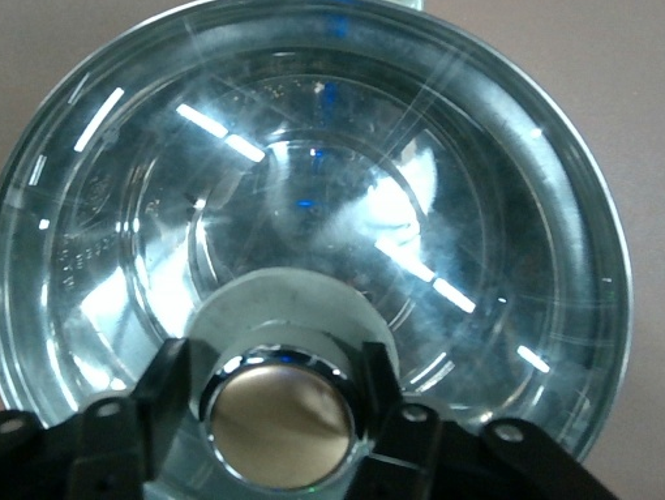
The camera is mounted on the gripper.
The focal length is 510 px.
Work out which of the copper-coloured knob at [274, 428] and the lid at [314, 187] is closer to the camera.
The copper-coloured knob.

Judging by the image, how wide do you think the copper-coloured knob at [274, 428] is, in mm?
Roughly 38 mm.

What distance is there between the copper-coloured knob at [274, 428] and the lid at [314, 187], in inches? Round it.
Roughly 5 in.

